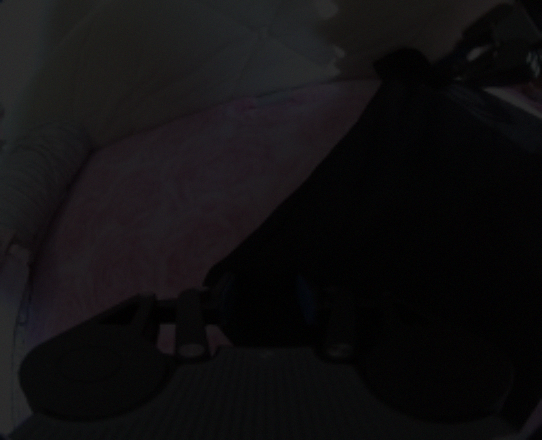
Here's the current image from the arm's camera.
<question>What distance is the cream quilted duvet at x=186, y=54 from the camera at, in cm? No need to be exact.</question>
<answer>25 centimetres</answer>
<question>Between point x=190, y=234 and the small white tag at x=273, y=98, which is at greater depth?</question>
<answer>the small white tag at x=273, y=98</answer>
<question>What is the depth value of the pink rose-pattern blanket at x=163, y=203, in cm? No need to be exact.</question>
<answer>29 centimetres</answer>
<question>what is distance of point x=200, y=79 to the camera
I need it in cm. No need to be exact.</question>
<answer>29 centimetres</answer>
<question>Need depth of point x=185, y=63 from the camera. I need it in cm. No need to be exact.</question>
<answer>27 centimetres</answer>
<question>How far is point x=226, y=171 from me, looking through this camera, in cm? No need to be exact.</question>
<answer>27 centimetres</answer>
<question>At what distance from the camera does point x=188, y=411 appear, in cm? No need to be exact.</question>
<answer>4 centimetres</answer>
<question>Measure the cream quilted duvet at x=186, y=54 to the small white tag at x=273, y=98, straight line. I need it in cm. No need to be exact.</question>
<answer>13 centimetres</answer>
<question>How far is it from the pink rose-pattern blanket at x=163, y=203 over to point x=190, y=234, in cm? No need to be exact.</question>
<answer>7 centimetres</answer>
